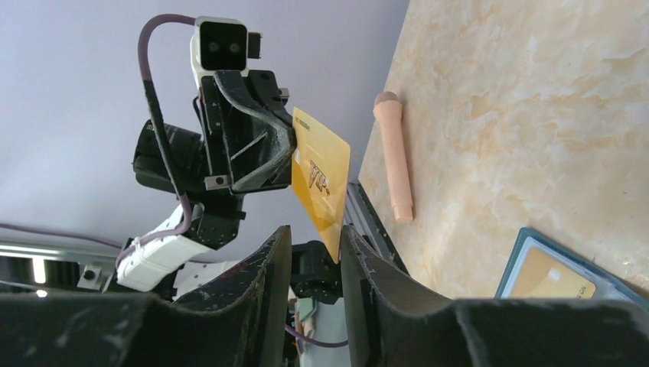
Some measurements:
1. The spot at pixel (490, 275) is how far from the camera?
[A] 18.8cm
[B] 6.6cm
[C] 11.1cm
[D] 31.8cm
D
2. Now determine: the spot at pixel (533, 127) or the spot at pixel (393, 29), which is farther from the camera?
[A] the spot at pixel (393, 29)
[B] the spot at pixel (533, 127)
A
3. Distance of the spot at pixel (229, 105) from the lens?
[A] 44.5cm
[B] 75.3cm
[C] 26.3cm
C
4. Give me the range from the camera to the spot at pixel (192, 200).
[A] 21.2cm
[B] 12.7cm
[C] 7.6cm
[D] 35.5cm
D
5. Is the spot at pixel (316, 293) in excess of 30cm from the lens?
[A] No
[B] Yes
B
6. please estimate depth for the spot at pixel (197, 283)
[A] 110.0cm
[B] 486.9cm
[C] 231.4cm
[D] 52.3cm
D
